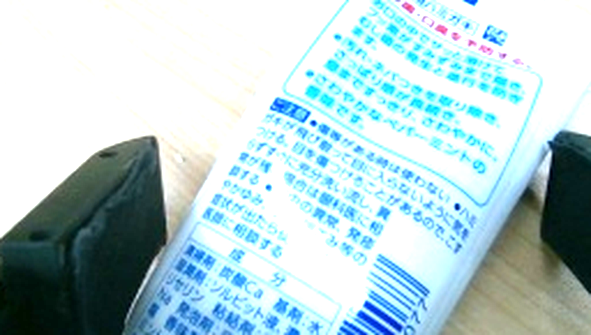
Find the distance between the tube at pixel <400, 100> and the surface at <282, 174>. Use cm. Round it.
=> 3
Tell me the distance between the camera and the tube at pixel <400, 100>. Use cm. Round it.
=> 10
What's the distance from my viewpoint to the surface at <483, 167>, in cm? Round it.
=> 10
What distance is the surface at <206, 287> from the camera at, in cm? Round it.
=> 9
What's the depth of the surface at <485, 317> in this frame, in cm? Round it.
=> 10
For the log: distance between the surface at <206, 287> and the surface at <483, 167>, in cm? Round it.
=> 6
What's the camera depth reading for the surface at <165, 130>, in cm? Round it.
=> 11
